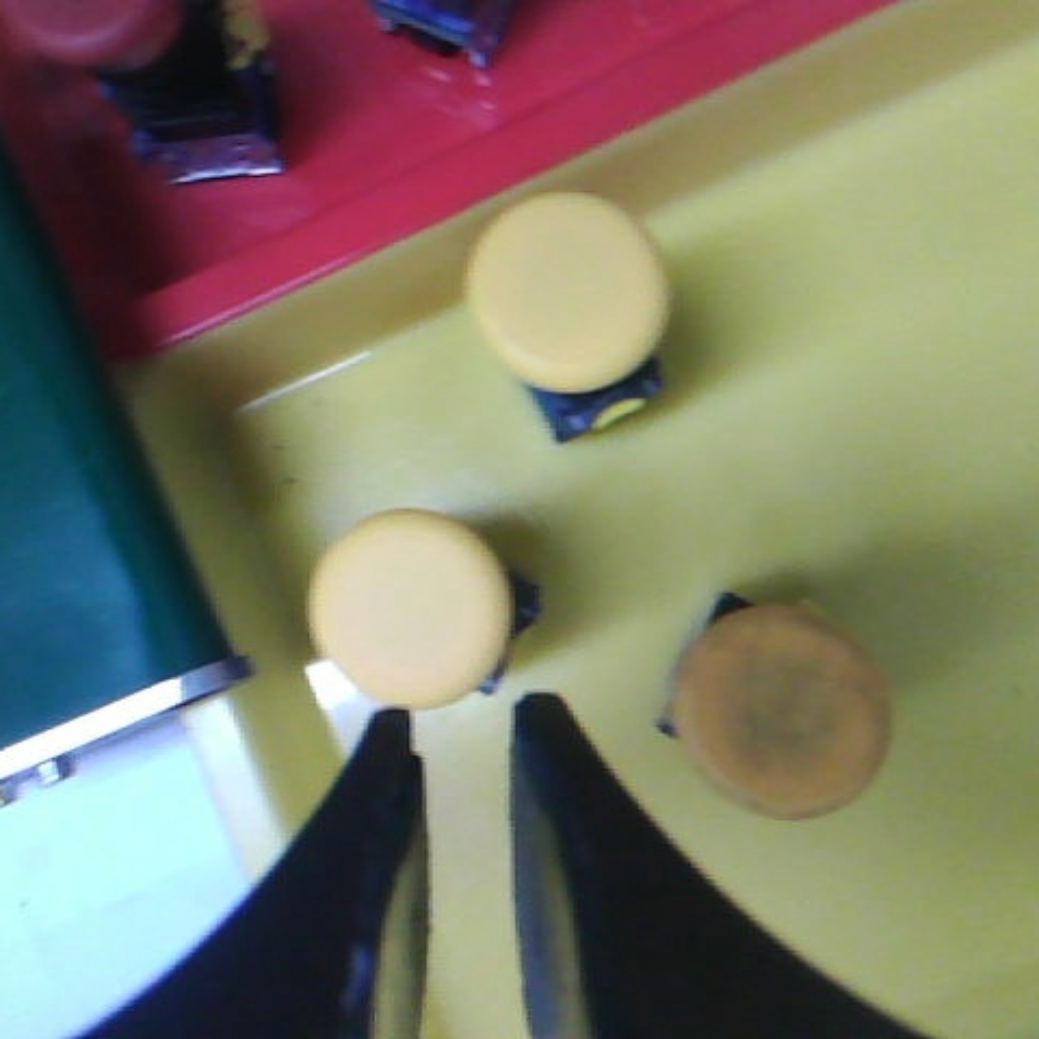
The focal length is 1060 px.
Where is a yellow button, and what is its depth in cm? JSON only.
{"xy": [566, 291], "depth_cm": 20.3}
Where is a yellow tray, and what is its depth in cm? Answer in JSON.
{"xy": [899, 433], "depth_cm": 26.5}
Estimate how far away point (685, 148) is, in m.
0.263
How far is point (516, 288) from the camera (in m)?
0.204
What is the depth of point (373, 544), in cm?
20.3
